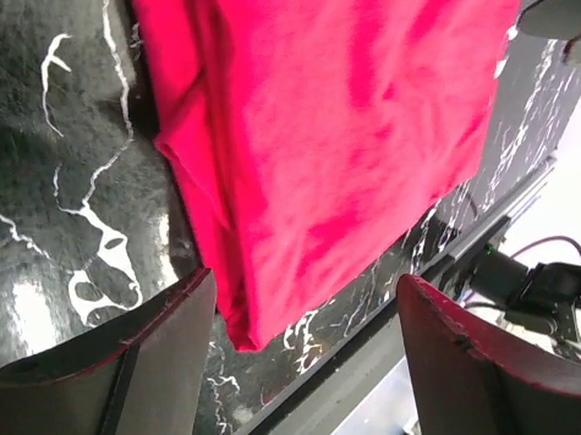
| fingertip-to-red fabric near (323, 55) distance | 7.8 centimeters. |
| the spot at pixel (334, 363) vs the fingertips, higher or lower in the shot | Lower. |
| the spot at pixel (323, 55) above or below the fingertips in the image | Above. |
